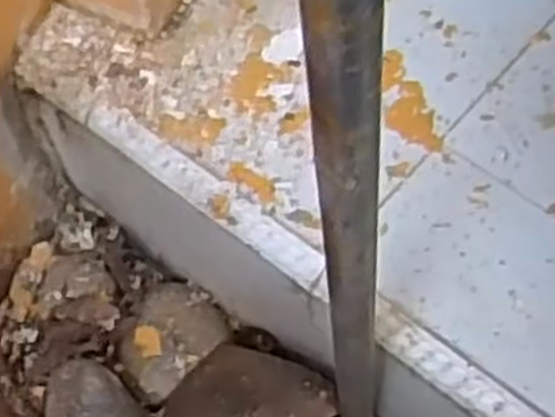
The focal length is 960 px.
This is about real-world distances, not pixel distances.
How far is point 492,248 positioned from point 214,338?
0.802 feet

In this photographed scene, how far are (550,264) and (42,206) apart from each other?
0.401 m

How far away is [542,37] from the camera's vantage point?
0.658m

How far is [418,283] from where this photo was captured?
1.880 ft

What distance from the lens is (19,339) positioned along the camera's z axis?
740mm

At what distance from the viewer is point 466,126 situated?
2.054ft

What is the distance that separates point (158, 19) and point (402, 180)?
204 mm

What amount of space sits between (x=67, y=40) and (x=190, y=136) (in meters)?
0.119

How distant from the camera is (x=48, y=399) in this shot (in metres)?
0.713

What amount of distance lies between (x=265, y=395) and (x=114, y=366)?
15.4 centimetres

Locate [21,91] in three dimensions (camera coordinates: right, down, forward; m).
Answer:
(-0.179, -0.081, 0.681)

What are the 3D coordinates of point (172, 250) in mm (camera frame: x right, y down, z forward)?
(-82, 33, 746)

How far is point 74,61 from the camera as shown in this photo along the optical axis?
26.28 inches

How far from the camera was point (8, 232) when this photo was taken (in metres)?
0.736

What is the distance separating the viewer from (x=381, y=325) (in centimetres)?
56.3

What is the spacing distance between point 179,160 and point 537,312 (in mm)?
244

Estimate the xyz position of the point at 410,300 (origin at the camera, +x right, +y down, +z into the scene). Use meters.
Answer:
(0.079, 0.055, 0.567)

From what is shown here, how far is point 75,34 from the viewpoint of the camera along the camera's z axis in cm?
67.5
